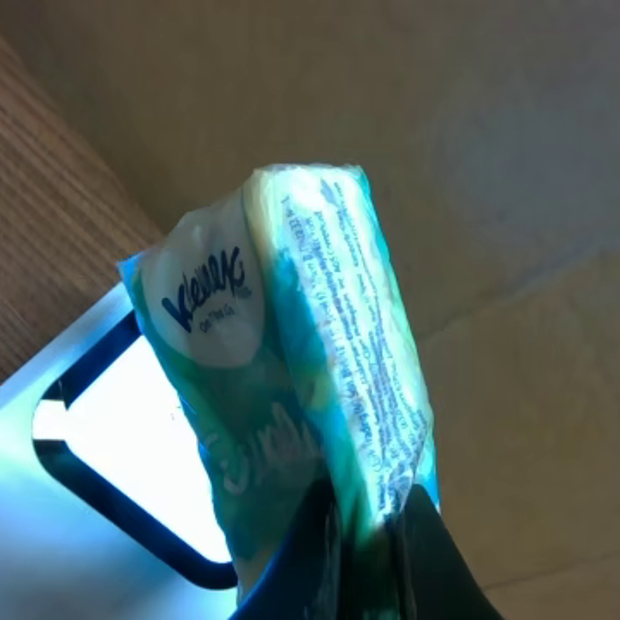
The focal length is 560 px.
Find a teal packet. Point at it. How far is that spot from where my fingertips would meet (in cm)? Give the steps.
Where the fingertips would meet: at (383, 512), depth ≈ 9.5 cm
Teal packet: at (264, 293), depth ≈ 8.0 cm
Ahead = object depth - fingertip depth = 8.0 - 9.5 = -1.5 cm
Right of the fingertips ≈ -1.7 cm
Down from the fingertips ≈ -3.7 cm
Total distance = √(ahead² + right² + down²) = √((-1.5)² + (-1.7)² + (-3.7)²) = 4.3 cm
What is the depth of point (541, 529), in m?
0.28
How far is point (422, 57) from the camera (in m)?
0.21
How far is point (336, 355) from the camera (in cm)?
8.0
